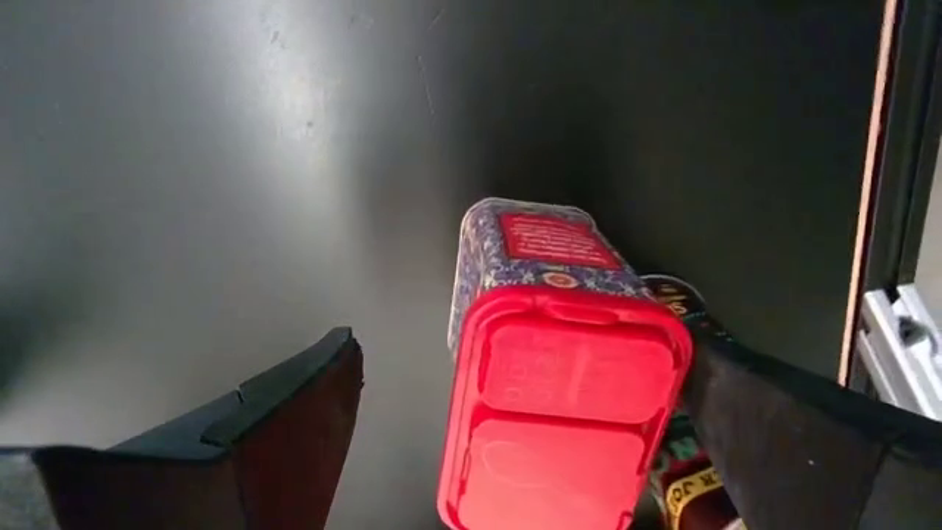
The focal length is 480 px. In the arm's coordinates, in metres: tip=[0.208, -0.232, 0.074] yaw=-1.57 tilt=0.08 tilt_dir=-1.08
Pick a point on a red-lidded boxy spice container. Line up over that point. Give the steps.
Red-lidded boxy spice container: pixel (564, 398)
Spot straight below the gripper: (519, 352)
Offset right in the picture: about 0.007 m
Offset up in the picture: about -0.003 m
Picture right, in the arm's axes = (cos(yaw), sin(yaw)) = (cos(-1.57), sin(-1.57)) = (0.001, -1.000)
Picture up, in the arm's axes = (-sin(yaw), cos(yaw)) = (1.000, 0.001)
Move = offset right * picture right + offset up * picture up = 0.007 * (0.001, -1.000) + (-0.003) * (1.000, 0.001) = (-0.003, -0.007) m
Goal = tip + move = (0.208, -0.232) + (-0.003, -0.007) = (0.205, -0.239) m
Length of the move = sqrt((-0.003)^2 + (-0.007)^2) = 0.008 m
Already lined up (within 0.02 m)? 0.008 < 0.02, so yes
